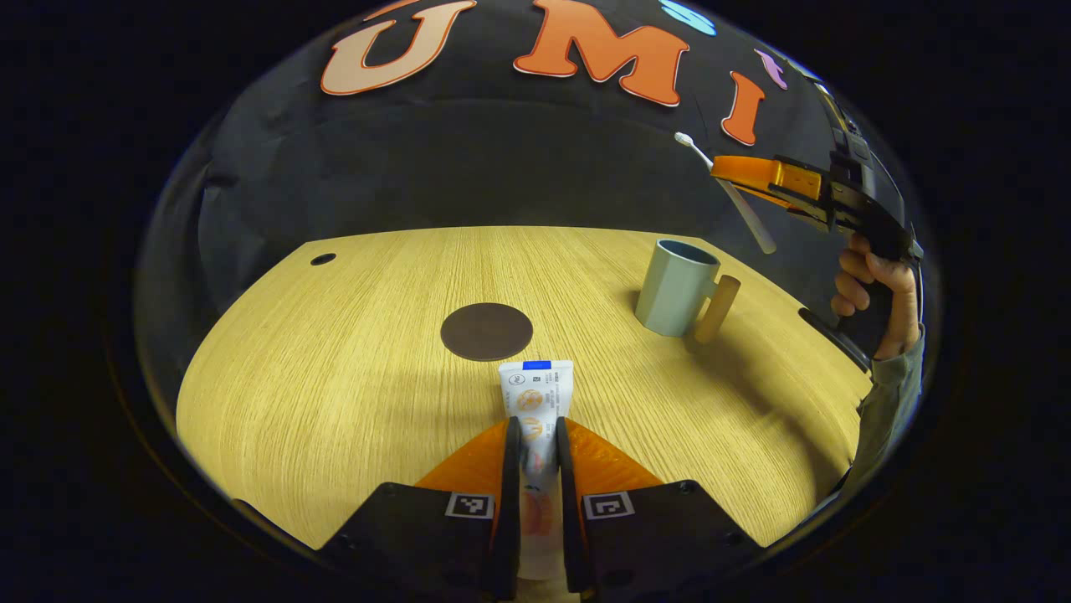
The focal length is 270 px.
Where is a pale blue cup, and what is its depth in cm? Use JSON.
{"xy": [676, 289], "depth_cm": 26.5}
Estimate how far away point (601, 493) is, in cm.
7.3
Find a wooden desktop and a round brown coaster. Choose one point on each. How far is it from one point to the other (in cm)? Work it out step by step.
Wooden desktop: at (335, 402), depth ≈ 16.7 cm
Round brown coaster: at (486, 332), depth ≈ 27.0 cm
Difference in the image plane ≈ 13.6 cm
Depth difference = 27.0 - 16.7 = 10.3 cm
Distance = sqrt(difference in the image plane^2 + depth difference^2) = sqrt(13.6^2 + 10.3^2) = 17.1 cm
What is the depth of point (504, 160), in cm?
48.6
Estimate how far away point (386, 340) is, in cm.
24.1
